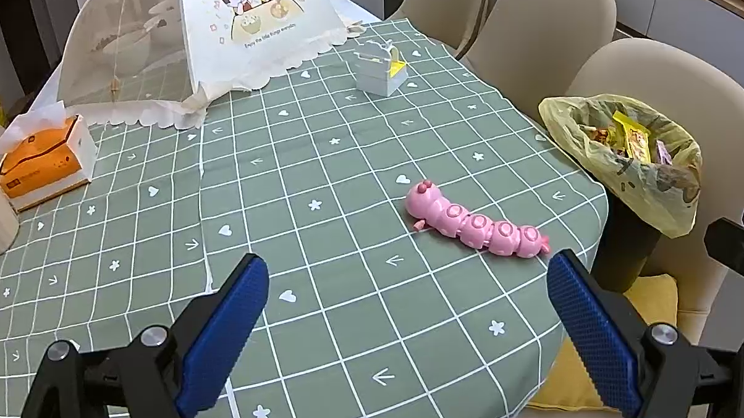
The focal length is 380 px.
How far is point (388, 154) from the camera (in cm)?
44.8
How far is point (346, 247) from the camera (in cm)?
34.4
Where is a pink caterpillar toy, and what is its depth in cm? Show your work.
Position in the image: (428, 205)
Edges: (406, 197), (536, 255)
Size in pixels = √((536 − 406)² + (255 − 197)²) = 142 px
Physical size ≈ 13.4 cm
Depth = focal length × physical size ÷ size in pixels = 380 × 13.4 ÷ 142 = 35.9 cm
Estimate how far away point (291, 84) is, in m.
0.573
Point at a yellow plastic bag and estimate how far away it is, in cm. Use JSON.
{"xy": [662, 194], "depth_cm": 38.4}
